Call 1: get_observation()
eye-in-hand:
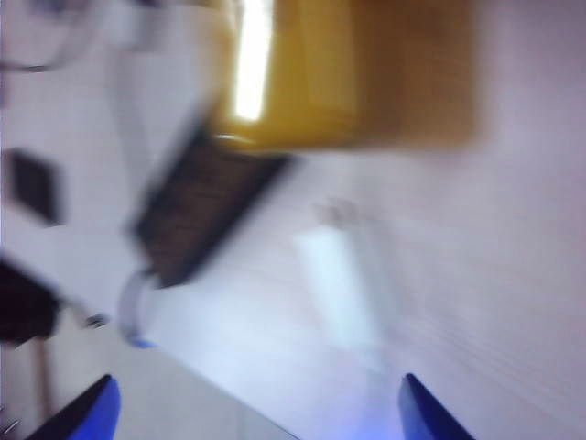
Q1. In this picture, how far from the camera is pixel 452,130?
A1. 22.5 centimetres

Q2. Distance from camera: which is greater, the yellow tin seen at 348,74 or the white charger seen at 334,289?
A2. the white charger

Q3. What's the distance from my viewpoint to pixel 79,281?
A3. 55.1 centimetres

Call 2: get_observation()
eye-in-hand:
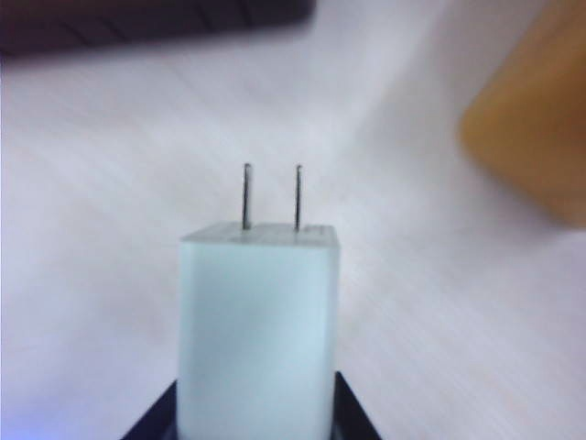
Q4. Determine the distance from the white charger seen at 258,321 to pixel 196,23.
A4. 9.4 centimetres

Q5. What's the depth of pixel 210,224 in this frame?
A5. 15.5 centimetres

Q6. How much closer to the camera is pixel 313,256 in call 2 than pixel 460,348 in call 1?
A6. 16.2 centimetres

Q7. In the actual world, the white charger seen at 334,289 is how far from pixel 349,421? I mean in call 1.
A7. 9.8 centimetres

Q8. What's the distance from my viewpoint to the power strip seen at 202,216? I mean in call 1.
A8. 32.0 centimetres

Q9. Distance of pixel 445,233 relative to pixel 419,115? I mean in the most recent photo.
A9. 4.3 centimetres

